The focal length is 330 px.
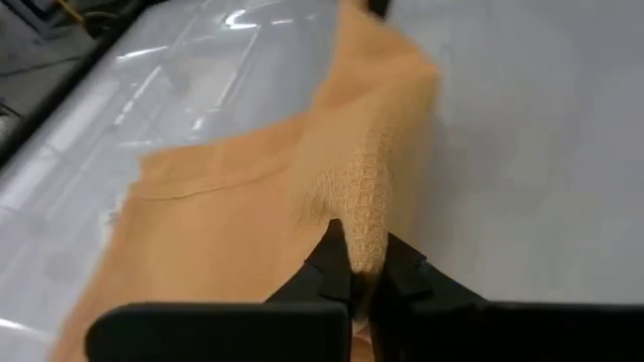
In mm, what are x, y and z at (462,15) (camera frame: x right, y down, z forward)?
(125, -154, 293)

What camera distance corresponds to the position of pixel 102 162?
0.34m

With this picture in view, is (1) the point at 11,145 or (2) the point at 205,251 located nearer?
(2) the point at 205,251

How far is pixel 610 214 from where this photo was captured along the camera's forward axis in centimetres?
15.7

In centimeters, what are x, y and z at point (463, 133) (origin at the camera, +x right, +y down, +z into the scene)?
(9.1, -3.4, 21.4)

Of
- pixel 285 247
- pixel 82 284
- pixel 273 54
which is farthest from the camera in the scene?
pixel 273 54

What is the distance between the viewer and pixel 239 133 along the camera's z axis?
29.3 cm

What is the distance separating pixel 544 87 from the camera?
214mm

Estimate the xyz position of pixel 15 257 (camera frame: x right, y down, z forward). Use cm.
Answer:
(-27.7, 6.6, 29.0)

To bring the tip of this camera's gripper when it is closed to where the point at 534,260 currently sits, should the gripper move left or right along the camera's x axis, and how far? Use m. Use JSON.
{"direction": "right", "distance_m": 0.091}

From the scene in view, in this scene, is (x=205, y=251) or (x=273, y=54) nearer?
(x=205, y=251)

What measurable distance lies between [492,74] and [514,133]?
0.06m

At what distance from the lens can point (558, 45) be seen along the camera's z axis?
234mm

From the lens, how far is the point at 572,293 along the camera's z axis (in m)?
0.14

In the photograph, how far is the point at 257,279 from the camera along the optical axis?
19.2cm

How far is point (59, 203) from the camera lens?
12.62 inches

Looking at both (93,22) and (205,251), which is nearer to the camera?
(205,251)

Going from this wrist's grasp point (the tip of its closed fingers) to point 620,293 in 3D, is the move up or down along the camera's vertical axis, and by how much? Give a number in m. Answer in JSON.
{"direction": "down", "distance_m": 0.027}

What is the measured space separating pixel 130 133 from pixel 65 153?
0.10 m

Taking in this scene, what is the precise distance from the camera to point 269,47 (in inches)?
14.73

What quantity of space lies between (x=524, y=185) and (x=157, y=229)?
24.9 centimetres

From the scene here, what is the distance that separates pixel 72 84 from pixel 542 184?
2.041ft

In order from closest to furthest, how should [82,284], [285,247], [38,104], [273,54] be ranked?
[285,247] < [82,284] < [273,54] < [38,104]

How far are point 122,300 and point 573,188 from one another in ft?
0.93

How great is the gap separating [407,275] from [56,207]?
37.7 centimetres

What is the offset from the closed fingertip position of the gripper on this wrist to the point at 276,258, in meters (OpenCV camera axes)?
(-0.039, 0.025, 0.085)

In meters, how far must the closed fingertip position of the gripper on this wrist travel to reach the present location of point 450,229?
0.09
